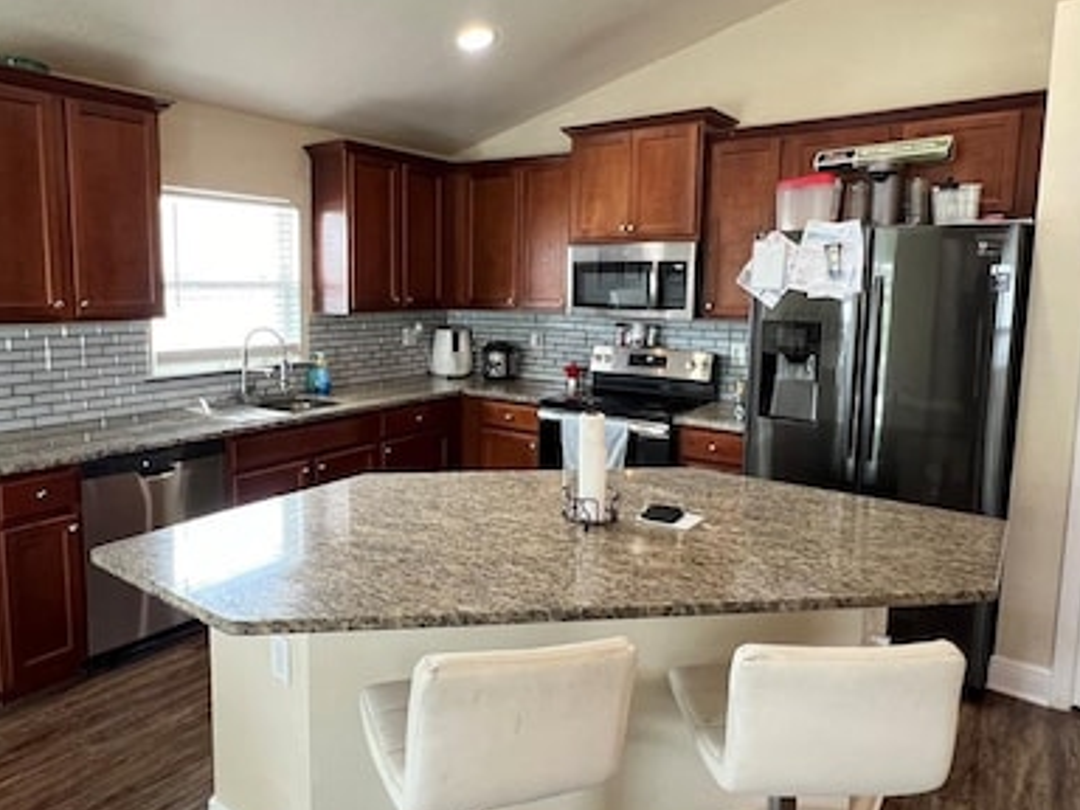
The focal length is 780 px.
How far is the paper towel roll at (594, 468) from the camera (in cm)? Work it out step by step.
Opposite edges: (592, 413), (591, 524)
True span ≈ 28.2 cm
Span in the image = √((592 - 591)² + (524 - 413)²) = 111 px
Distance = focal length · true span / span in the image = 780 · 28.2 / 111 = 198.2 cm
